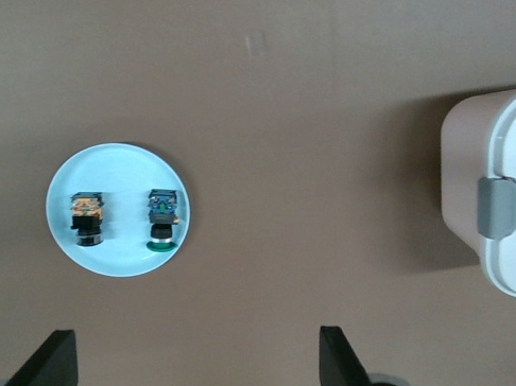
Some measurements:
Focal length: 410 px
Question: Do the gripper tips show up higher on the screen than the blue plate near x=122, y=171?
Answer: No.

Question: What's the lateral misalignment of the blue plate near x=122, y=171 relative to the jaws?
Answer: 0.127 m left or so.

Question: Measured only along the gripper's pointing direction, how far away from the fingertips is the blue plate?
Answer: Roughly 0.380 m ahead of the tips.

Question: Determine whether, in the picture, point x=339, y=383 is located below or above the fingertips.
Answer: In the picture, point x=339, y=383 is below the fingertips.

